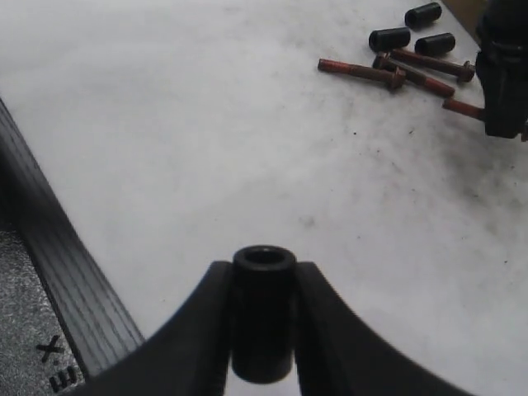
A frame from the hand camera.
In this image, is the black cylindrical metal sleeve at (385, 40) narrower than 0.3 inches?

no

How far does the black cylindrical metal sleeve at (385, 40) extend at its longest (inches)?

about 1.5 inches

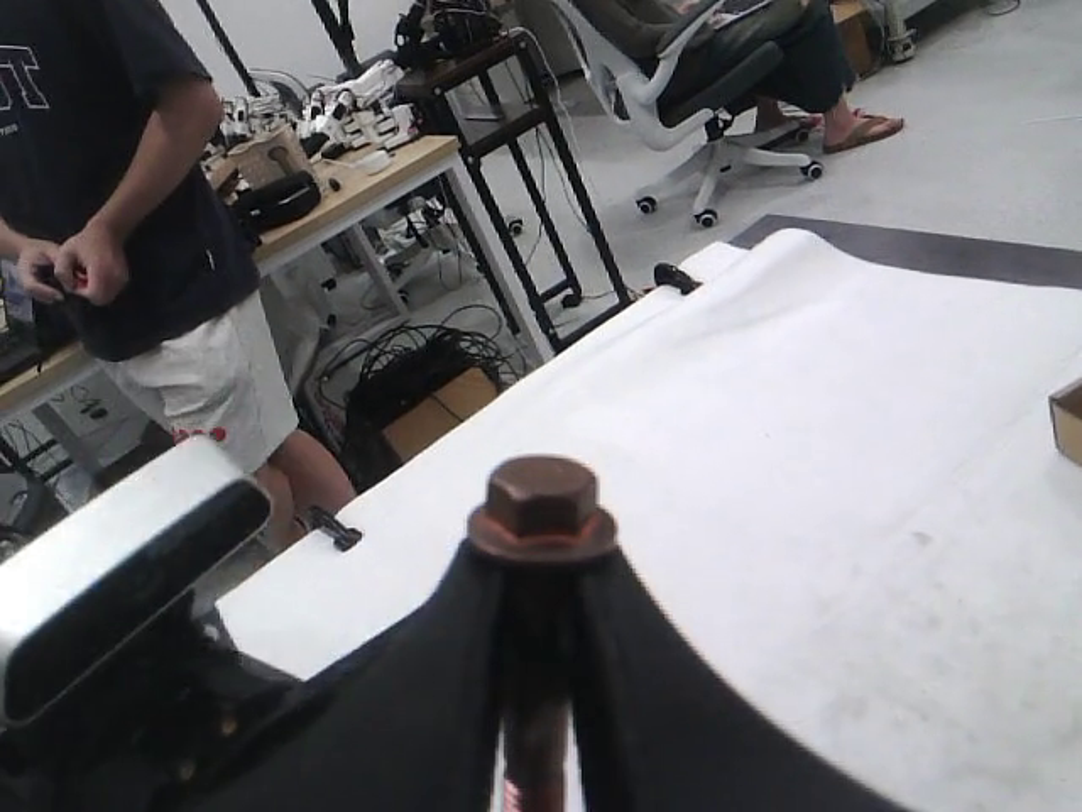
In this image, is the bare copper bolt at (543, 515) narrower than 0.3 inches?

no

